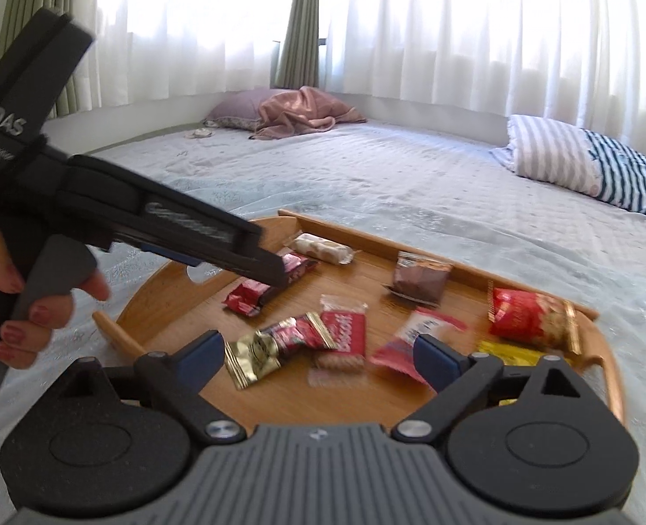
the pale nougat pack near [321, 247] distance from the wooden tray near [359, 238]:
4.6 centimetres
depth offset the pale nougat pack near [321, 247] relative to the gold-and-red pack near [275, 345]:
11.5 centimetres
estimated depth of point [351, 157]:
79.7 centimetres
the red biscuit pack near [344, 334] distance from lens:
23.1 centimetres
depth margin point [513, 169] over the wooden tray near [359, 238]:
52.1 centimetres
